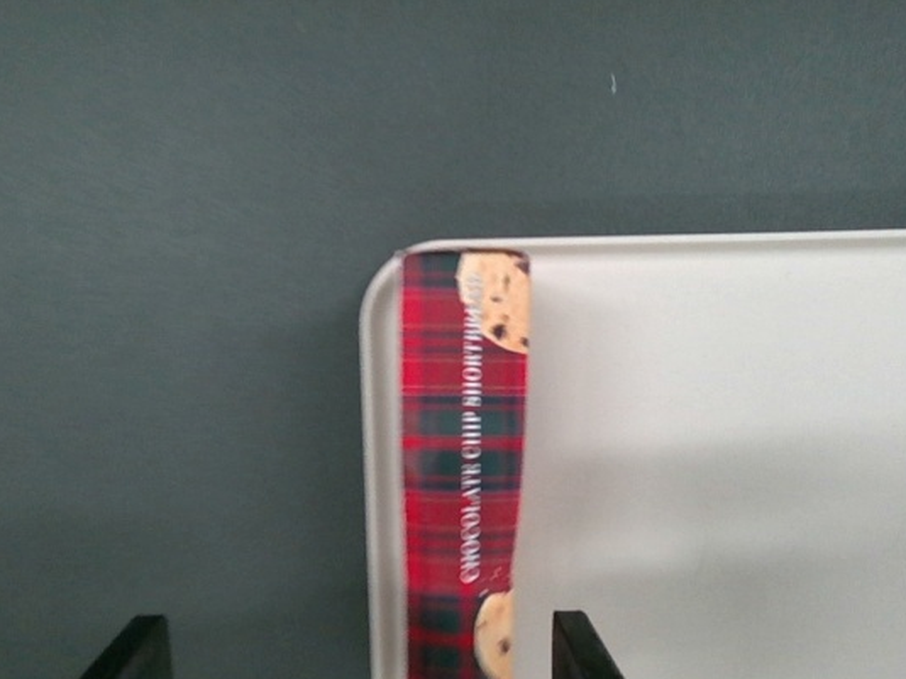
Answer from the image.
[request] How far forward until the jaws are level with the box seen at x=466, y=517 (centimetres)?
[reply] 3.8cm
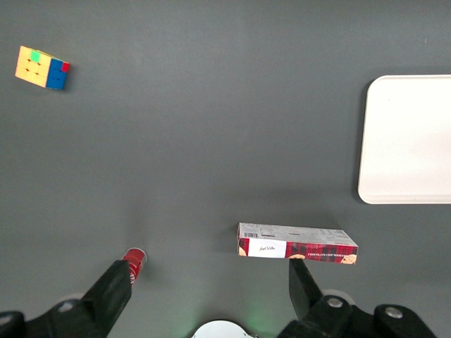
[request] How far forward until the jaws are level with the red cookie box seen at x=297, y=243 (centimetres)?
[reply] 35.4cm
